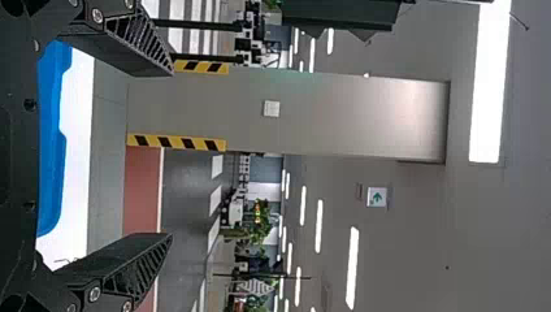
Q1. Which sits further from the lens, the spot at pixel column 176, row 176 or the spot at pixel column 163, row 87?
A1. The spot at pixel column 176, row 176

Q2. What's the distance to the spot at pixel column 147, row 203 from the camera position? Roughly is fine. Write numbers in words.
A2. Two hundred eighty-five centimetres

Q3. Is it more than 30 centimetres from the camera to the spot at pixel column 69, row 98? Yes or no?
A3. Yes

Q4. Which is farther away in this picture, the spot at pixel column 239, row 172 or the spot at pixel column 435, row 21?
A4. The spot at pixel column 239, row 172

